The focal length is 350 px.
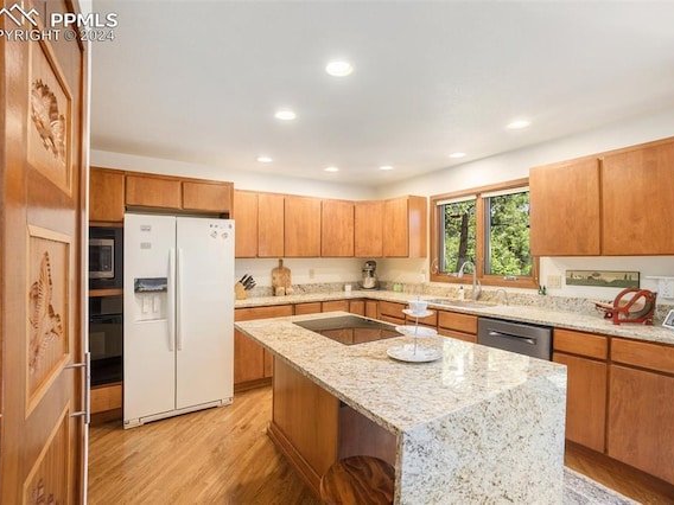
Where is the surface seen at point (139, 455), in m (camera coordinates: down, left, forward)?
(1.44, 1.39, 2.50)

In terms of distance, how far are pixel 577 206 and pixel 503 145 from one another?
947mm

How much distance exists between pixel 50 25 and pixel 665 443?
322 centimetres

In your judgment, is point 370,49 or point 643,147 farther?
point 643,147

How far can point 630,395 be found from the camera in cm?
209

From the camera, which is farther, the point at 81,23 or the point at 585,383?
the point at 585,383

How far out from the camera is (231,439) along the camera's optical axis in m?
2.69

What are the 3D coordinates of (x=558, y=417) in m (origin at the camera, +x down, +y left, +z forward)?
(0.69, -0.92, 1.41)

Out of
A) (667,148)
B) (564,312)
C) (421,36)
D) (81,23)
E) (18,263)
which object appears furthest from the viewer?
(564,312)

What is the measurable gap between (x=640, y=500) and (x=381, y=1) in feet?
9.77

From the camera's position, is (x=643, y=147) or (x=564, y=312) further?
(x=564, y=312)

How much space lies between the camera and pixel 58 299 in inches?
36.1

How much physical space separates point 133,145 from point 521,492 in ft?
12.5

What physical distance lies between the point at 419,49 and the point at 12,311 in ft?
6.10

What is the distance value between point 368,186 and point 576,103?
10.5 ft

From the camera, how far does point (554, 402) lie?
4.58 ft

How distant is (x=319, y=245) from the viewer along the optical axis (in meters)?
4.53

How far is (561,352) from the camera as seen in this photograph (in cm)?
243

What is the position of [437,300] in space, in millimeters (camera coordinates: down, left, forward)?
(533, -1118, 3800)

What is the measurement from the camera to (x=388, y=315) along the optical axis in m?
4.15

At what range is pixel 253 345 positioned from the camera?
12.0ft

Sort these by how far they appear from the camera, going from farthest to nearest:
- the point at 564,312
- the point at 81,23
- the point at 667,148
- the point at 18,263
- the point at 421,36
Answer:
the point at 564,312, the point at 667,148, the point at 421,36, the point at 81,23, the point at 18,263

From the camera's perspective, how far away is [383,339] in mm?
2026
